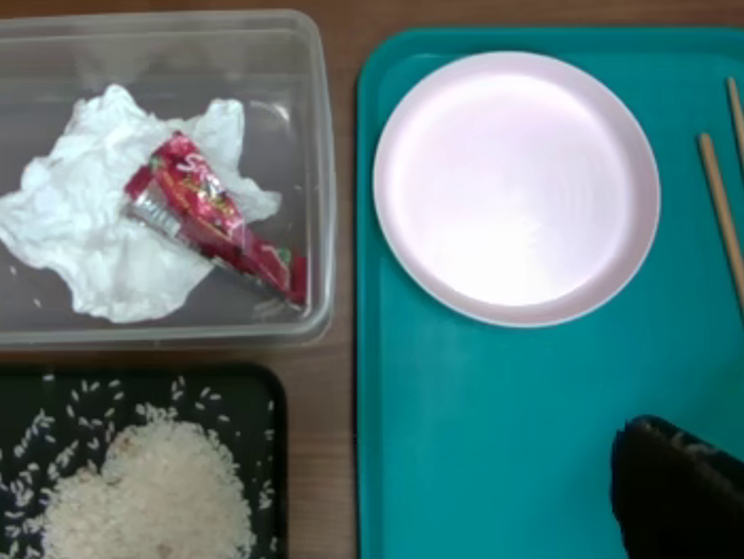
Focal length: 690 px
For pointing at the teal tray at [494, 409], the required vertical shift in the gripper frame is down.
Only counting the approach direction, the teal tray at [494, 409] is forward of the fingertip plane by 27 cm.
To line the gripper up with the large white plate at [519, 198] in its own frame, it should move 16 cm to the right and 14 cm down.
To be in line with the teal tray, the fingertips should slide 13 cm to the right.
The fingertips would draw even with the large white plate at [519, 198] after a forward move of 35 cm.
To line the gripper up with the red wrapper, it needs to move 6 cm to the left.
